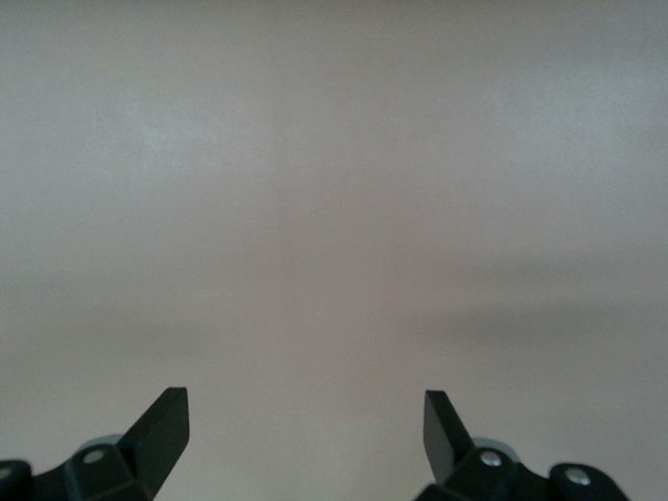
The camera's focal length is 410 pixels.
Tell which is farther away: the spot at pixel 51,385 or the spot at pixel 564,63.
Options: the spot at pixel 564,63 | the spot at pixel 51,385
the spot at pixel 51,385
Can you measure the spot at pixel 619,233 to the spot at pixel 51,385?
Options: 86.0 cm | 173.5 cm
86.0 cm
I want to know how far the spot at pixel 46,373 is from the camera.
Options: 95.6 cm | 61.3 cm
61.3 cm
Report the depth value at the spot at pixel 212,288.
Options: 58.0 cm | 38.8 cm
58.0 cm
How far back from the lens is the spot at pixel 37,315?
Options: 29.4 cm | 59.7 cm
59.7 cm
